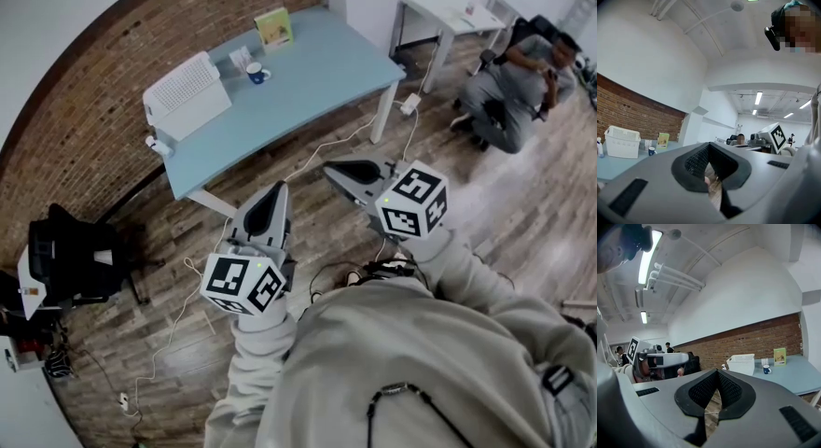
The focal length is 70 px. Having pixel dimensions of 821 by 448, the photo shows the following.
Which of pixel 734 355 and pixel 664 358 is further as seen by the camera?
pixel 734 355

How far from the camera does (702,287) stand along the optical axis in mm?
1689

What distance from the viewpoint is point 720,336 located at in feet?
5.174

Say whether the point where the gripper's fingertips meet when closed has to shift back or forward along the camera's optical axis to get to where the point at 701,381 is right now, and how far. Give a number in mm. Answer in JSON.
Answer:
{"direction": "back", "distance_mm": 33}

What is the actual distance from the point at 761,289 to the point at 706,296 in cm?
128.1

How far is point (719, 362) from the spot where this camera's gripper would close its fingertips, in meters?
1.712

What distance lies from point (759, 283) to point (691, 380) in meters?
1.448

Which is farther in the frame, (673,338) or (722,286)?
(673,338)

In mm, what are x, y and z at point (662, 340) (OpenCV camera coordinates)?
(-3036, 262, 3908)

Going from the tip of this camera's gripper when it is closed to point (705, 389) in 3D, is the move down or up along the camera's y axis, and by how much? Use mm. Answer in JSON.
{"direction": "down", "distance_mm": 19}

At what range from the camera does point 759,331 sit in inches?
38.45

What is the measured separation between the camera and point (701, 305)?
1.754 meters

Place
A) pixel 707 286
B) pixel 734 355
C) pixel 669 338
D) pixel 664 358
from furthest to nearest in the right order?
1. pixel 669 338
2. pixel 707 286
3. pixel 734 355
4. pixel 664 358

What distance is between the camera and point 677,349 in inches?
143.81

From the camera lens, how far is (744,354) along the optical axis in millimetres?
1206

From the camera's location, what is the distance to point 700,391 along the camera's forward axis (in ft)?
0.224

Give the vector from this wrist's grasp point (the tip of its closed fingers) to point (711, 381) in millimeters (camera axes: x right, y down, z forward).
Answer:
(-3, 17, -17)

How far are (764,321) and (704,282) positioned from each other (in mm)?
1841

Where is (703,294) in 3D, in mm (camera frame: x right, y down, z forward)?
(-172, -1155, 1663)

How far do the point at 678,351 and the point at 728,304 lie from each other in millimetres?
3593

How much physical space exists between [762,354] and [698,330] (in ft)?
5.441

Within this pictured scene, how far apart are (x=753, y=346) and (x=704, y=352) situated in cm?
143.9

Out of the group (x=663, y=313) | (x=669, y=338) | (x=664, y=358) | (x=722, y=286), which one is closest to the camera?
(x=664, y=358)

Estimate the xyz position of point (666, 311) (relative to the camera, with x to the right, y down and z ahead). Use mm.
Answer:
(-2132, -1202, 2974)

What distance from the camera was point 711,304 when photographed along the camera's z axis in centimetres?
150.6

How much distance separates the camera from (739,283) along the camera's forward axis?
997 millimetres

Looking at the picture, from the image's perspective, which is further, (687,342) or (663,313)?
(663,313)
